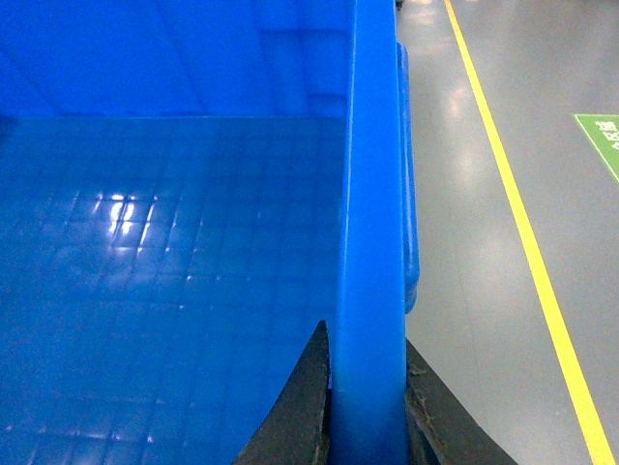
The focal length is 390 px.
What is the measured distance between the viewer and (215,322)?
0.825 ft

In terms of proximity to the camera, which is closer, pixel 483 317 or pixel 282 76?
pixel 282 76

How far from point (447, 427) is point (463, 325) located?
1263 mm

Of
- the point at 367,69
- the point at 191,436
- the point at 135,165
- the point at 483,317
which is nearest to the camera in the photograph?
the point at 367,69

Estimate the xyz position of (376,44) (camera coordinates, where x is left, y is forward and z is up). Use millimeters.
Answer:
(-20, 127, 65)

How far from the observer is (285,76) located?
29.0 cm

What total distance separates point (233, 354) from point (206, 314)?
3.3 cm

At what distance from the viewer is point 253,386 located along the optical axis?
229mm

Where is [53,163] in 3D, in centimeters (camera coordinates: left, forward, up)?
(21.5, 31.7, 6.4)

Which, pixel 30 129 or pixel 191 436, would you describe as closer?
pixel 191 436

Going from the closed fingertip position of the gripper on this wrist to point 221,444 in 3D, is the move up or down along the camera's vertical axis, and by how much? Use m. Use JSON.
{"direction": "down", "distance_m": 0.093}

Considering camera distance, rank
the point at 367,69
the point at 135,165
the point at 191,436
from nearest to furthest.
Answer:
the point at 367,69 → the point at 191,436 → the point at 135,165

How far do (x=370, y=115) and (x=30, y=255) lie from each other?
287 millimetres

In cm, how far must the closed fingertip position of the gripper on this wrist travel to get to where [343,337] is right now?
2.4

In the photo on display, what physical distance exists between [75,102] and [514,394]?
123.5 cm

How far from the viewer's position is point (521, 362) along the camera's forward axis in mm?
1163

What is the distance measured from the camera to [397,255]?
0.298ft

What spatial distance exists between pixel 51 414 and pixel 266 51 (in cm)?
26.9

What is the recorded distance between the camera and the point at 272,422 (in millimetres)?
66

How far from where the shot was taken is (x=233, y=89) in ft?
1.007

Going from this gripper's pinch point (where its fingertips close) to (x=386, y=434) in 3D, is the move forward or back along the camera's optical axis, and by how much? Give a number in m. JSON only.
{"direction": "back", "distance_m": 0.032}

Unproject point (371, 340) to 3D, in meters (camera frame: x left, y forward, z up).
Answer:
(-0.011, 0.078, -0.020)

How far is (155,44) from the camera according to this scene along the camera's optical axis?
0.893 ft

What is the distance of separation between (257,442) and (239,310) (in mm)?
198

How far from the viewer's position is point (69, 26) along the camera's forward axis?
10.56 inches

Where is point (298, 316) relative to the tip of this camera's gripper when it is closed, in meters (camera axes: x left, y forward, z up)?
(0.020, 0.149, -0.026)

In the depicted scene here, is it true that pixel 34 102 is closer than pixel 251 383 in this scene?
No
